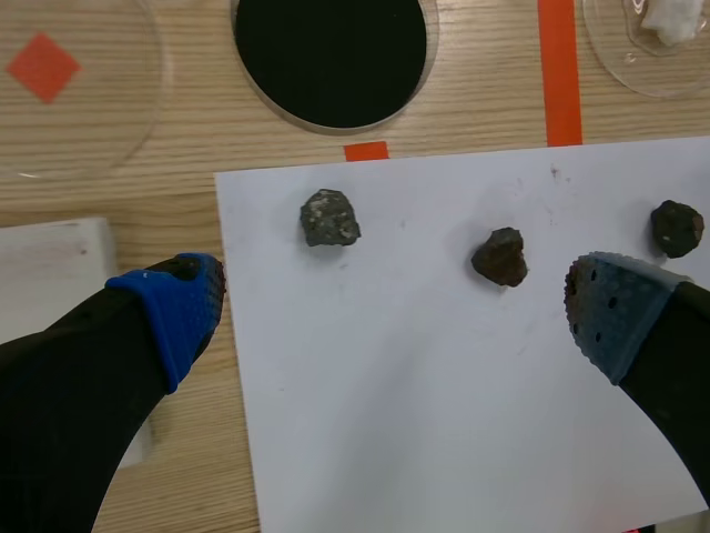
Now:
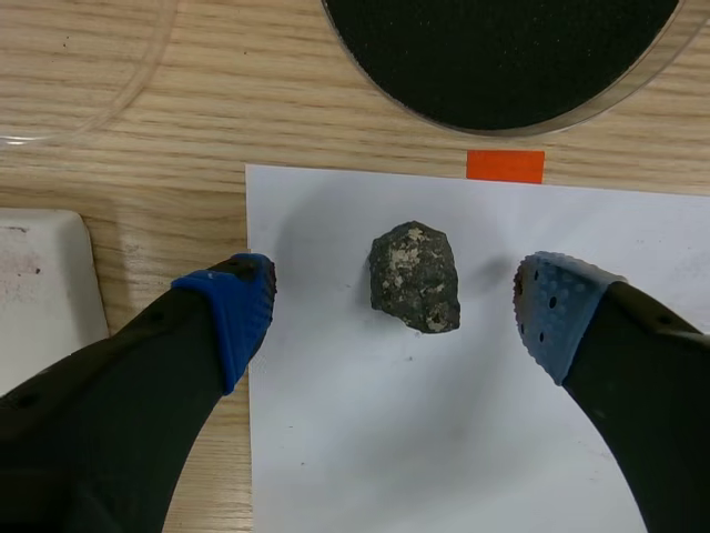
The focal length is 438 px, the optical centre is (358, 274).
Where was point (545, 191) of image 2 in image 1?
[392, 163]
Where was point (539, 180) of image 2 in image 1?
[387, 156]
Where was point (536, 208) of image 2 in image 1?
[390, 172]
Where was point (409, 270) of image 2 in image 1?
[324, 206]
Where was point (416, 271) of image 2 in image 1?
[328, 206]
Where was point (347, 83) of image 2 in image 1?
[268, 119]
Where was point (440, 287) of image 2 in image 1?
[344, 213]
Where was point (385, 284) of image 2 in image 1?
[311, 220]
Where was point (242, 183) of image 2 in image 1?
[213, 185]
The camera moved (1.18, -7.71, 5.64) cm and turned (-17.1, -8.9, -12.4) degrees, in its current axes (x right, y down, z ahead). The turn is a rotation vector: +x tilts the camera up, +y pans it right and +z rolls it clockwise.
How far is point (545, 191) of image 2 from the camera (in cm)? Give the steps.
In image 1: (392, 163)
Lens distortion: small
Corrected for the turn = (392, 163) rotated by (17.1, 8.9, 12.4) degrees = (514, 22)
Parallax in y = 22 - 191 = -169 px
Pixels from centre = 22 - 274 = -252 px
Depth = (focal length · move down - pixels from centre · move ahead) / parallax = (438 · (-7.71) - (-252) · 5.64) / (-169) = (-3376.98 - (-1421.28)) / (-169) = -1955.7 / (-169) = 11.6 cm
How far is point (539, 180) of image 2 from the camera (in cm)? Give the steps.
In image 1: (387, 156)
Lens distortion: small
Corrected for the turn = (387, 156) rotated by (17.1, 8.9, 12.4) degrees = (511, 12)
Parallax in y = 12 - 180 = -168 px
Pixels from centre = 12 - 274 = -262 px
Depth = (focal length · move down - pixels from centre · move ahead) / parallax = (438 · (-7.71) - (-262) · 5.64) / (-168) = (-3376.98 - (-1477.68)) / (-168) = -1899.3 / (-168) = 11.3 cm
